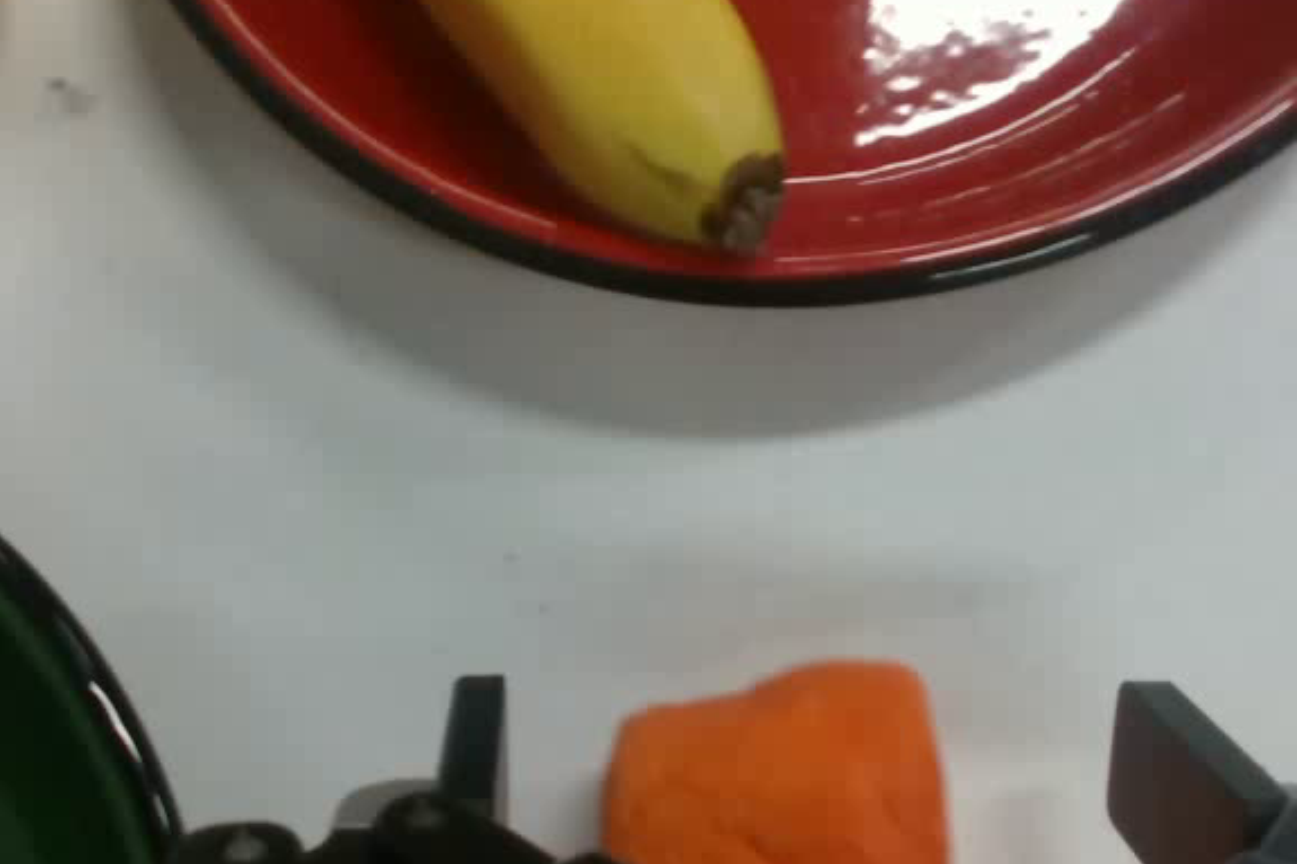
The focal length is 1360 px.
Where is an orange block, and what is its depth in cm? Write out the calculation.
Position in the image: (783, 806)
Endpoints: (604, 807), (945, 798)
Size in pixels = √((945 - 604)² + (807 - 798)²) = 341 px
Physical size ≈ 4.9 cm
Depth = focal length × physical size / size in pixels = 1360 × 4.9 / 341 = 19.5 cm
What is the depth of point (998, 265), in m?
0.216
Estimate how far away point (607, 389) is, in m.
0.246
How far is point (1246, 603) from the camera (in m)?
0.232
